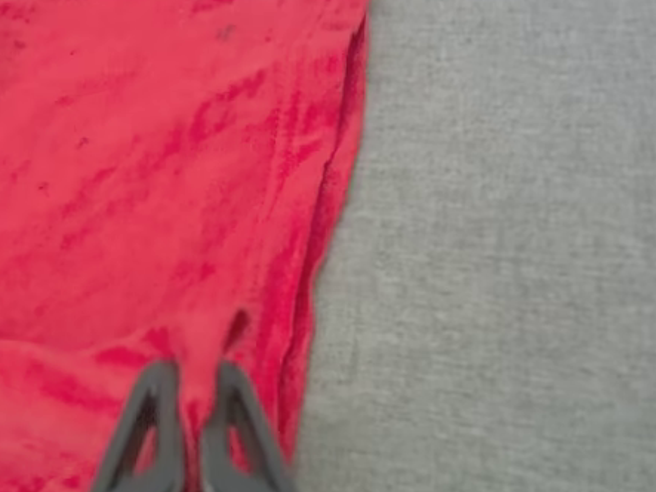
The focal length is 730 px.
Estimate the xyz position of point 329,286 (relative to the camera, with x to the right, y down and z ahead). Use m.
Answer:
(0.000, 0.010, 0.186)

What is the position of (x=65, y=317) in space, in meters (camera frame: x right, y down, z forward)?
(-0.066, 0.017, 0.174)

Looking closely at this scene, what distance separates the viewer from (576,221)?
20.0 cm

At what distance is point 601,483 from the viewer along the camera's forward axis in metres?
0.16

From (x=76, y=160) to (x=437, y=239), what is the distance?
0.10 m

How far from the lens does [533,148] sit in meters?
0.22

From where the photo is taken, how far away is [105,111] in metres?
0.22

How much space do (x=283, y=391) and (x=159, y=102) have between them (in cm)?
10.3

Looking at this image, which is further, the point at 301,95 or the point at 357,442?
the point at 301,95

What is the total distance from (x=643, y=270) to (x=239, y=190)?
0.10 m

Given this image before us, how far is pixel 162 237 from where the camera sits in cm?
18.9

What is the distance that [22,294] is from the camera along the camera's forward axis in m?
0.18

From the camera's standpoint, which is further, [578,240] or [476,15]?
[476,15]

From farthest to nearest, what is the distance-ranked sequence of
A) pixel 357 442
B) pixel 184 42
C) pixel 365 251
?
pixel 184 42, pixel 365 251, pixel 357 442

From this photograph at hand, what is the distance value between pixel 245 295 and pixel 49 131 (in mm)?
91

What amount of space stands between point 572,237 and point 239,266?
8.3 centimetres

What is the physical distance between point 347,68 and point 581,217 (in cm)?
7.8

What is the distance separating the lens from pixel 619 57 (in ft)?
0.79

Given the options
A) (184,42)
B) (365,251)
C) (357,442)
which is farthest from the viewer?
(184,42)

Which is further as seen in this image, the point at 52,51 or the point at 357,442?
the point at 52,51

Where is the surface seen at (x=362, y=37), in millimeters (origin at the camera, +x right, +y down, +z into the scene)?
(9, -64, 240)

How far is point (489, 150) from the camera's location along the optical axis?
0.708ft

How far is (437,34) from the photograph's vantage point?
0.25 meters
